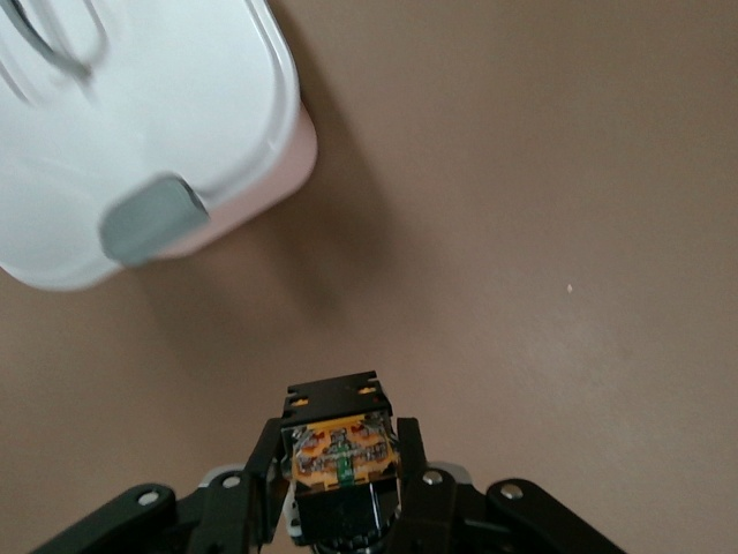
Guess how far the surface at (80, 448) is from the lens. 455mm
How far is the surface at (264, 277) from me, looking through this camera? 419mm
Estimate how far the surface at (80, 448) lies from the surface at (468, 156) in the physical scene. 481mm
